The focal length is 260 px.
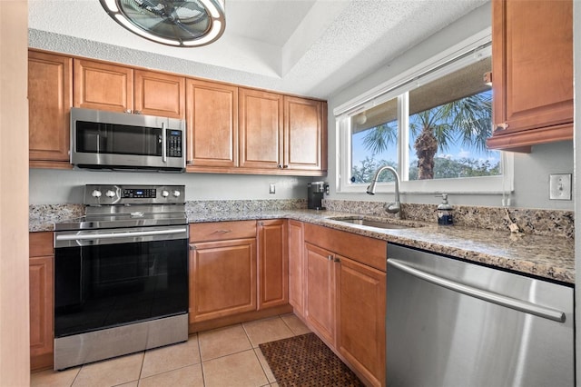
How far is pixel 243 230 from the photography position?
7.14 ft

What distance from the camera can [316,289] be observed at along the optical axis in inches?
74.5

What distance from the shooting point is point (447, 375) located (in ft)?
3.23

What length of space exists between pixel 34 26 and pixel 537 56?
269 cm

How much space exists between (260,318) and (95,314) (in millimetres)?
1217

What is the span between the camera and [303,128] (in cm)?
283

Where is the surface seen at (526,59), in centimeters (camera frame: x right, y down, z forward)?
(91, -52, 100)

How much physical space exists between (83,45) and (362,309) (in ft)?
8.33

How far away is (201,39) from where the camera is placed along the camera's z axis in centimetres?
141

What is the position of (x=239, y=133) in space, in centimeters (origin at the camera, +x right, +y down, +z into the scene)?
(-50, -58, 253)

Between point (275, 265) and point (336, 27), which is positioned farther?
point (275, 265)

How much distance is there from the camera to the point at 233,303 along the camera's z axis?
84.6 inches

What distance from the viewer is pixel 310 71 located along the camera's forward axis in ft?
7.25

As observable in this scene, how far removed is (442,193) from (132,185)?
2454mm

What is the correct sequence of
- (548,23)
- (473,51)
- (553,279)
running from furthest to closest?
(473,51) > (548,23) > (553,279)

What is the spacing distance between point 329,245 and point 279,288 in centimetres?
83

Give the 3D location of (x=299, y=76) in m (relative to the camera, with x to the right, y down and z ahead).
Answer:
(0.08, -1.04, 2.32)

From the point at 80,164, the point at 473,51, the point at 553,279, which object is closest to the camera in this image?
the point at 553,279

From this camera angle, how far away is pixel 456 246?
970 mm

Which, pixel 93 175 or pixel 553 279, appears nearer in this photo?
pixel 553 279

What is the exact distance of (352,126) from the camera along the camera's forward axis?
8.82 feet

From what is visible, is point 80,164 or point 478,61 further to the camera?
point 80,164

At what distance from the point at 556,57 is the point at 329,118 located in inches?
82.2
